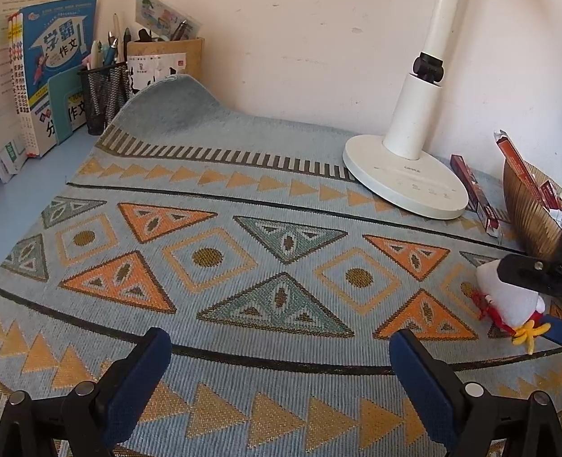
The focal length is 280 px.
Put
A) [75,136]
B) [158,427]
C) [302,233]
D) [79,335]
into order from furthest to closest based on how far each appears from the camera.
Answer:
[75,136]
[302,233]
[79,335]
[158,427]

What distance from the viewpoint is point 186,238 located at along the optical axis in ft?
0.592

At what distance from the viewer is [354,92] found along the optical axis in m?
0.329

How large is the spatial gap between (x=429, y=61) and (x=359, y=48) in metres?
0.097

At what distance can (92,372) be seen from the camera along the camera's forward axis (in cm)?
10.2

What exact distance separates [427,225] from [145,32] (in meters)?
0.372

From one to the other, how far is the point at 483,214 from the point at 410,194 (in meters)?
0.107

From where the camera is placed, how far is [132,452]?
0.256 feet

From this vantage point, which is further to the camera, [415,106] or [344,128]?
[344,128]

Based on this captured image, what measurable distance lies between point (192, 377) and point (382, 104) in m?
0.373

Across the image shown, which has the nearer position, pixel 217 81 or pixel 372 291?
pixel 372 291

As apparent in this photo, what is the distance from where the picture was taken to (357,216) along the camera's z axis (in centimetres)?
22.5

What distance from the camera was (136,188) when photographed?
21.7cm

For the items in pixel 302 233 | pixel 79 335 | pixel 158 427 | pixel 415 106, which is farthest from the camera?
pixel 415 106

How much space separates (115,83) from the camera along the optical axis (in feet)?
0.903

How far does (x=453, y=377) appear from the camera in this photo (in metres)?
0.066

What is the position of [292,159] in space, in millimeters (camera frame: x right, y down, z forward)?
(12, -71, 282)

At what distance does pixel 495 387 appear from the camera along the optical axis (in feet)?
0.384

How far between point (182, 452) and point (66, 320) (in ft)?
0.327

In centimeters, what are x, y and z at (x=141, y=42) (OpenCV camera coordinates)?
(-16.0, -22.3, 24.1)

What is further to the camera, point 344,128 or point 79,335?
point 344,128

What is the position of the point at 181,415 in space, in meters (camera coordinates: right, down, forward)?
(-0.045, 0.083, 0.098)

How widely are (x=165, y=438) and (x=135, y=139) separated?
0.288 m
